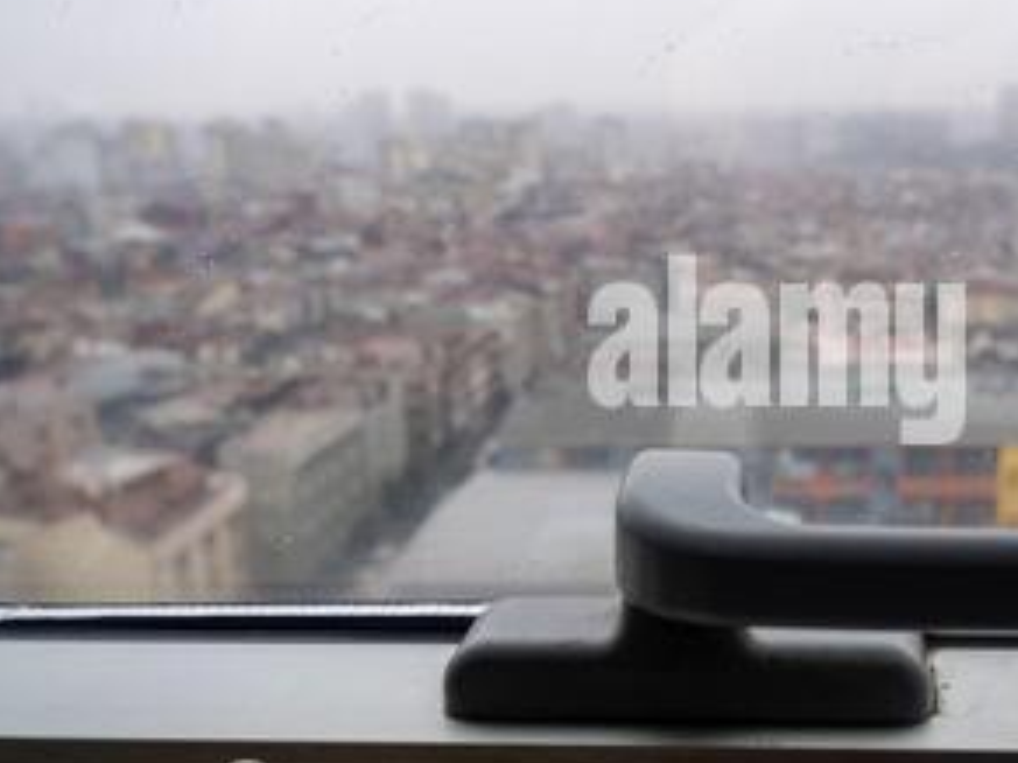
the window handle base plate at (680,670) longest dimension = 9.9 cm
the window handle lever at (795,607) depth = 40.7 cm
